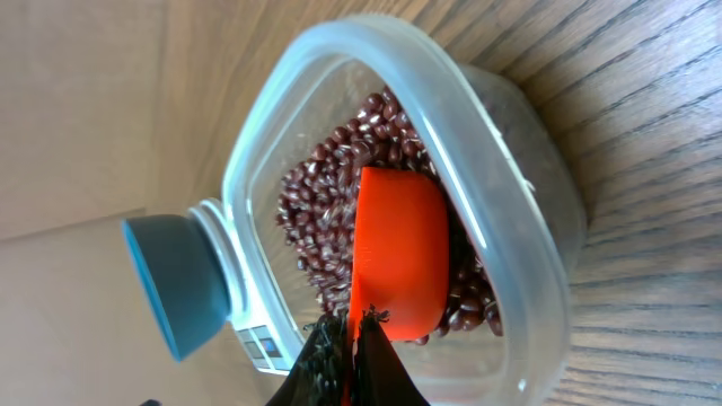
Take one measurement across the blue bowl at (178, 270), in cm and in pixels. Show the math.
Physical size ≈ 13.9 cm
Opposite edges: (157, 215), (207, 341)
Size in the image = √((207 − 157)² + (341 − 215)²) = 136 px
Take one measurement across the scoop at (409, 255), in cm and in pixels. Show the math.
Physical size ≈ 3.0 cm
Opposite edges: (354, 252), (448, 258)
Size in the image = √((448 − 354)² + (258 − 252)²) = 94 px
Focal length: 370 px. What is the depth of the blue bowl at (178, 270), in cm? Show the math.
Distance = focal length × physical size / size in the image = 370 × 13.9 / 136 = 37.8 cm
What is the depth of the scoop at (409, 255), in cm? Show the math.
Distance = focal length × physical size / size in the image = 370 × 3.0 / 94 = 11.8 cm
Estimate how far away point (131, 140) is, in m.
0.670
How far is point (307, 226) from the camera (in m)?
0.183
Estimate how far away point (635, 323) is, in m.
0.122
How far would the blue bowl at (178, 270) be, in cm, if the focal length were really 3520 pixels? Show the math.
Distance = focal length × physical size / size in the image = 3520 × 13.9 / 136 = 359.8 cm
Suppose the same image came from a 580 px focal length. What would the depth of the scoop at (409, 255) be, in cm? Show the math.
Distance = focal length × physical size / size in the image = 580 × 3.0 / 94 = 18.5 cm
